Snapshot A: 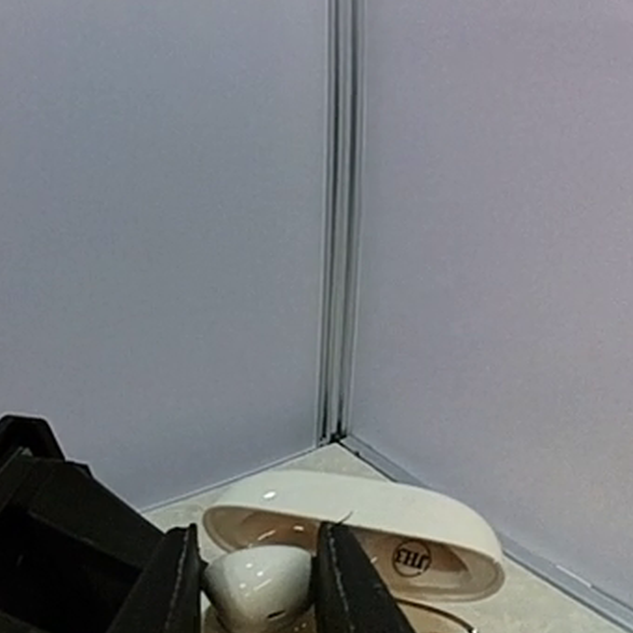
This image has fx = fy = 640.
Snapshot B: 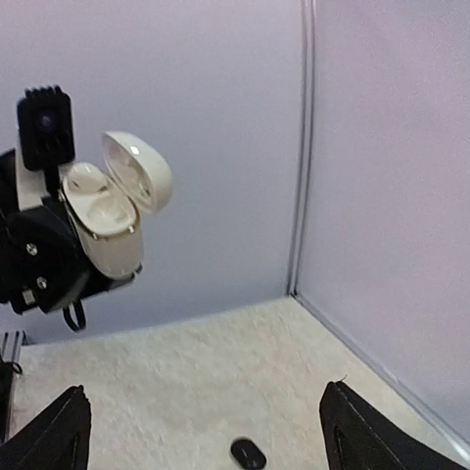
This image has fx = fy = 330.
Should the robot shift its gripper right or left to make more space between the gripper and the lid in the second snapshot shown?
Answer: right
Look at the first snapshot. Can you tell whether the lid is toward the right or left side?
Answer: right
